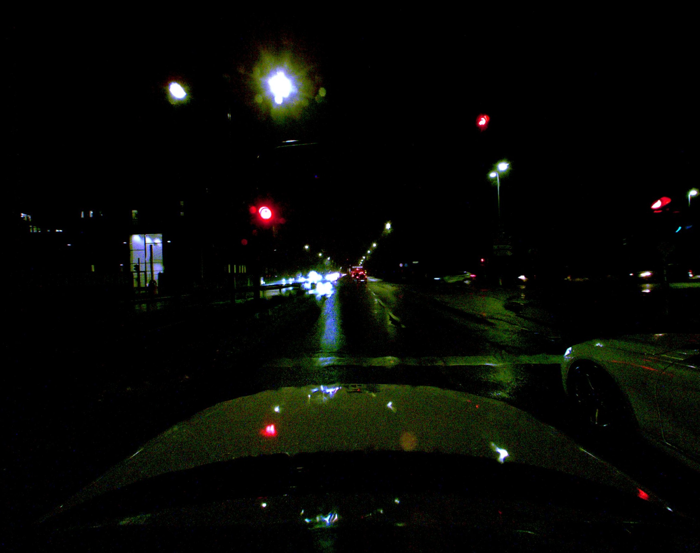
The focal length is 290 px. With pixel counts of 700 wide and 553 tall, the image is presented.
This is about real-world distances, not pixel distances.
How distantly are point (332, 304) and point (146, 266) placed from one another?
76.3 ft

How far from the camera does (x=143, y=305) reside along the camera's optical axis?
11071mm

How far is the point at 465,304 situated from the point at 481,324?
5289mm

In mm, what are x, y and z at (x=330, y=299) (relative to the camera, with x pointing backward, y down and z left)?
(-17248, 1348, 1072)

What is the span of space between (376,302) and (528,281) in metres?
19.8

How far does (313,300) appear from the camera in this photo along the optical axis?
14.6 m

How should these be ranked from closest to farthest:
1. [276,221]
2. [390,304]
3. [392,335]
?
1. [392,335]
2. [276,221]
3. [390,304]

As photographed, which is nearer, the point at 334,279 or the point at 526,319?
the point at 526,319

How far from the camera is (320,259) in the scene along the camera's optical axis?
139 feet

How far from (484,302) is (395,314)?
18.1 ft

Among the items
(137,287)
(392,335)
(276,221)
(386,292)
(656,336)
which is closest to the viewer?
(656,336)

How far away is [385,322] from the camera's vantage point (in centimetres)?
916

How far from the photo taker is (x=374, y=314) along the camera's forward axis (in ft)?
36.8

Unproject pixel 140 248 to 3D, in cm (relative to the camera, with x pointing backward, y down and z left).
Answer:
(-2832, -260, 1998)

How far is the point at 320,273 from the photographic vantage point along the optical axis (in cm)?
5043

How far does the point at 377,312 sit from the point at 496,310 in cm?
463

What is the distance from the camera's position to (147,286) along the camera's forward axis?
34.8m

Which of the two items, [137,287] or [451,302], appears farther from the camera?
[137,287]

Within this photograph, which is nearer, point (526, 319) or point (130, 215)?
point (526, 319)

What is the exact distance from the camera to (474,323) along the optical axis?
8.67m

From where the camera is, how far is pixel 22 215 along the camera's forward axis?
2.97 meters

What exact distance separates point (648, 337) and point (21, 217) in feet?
19.1

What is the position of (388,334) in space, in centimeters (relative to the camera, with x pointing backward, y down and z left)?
(-739, 145, -99)
